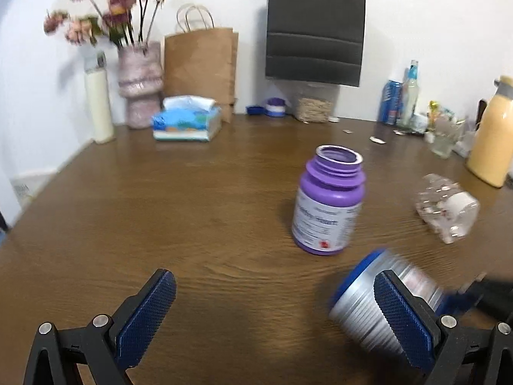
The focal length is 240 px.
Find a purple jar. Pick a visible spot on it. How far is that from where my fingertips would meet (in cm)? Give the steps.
Where the fingertips would meet: at (273, 263), depth: about 13.1 cm
Purple jar: at (329, 200), depth: about 20.2 cm
Ahead = object depth - fingertip depth = 20.2 - 13.1 = 7.1 cm
Right of the fingertips: about 4.9 cm
Down from the fingertips: about -3.7 cm
Distance = sqrt(ahead^2 + right^2 + down^2) = sqrt(7.1^2 + 4.9^2 + (-3.7)^2) = 9.4 cm
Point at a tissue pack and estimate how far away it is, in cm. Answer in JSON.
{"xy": [185, 118], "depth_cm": 44.9}
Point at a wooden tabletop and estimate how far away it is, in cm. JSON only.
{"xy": [161, 208], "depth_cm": 28.5}
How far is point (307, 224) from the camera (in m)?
0.226
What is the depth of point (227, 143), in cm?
47.6
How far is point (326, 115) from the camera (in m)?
0.643
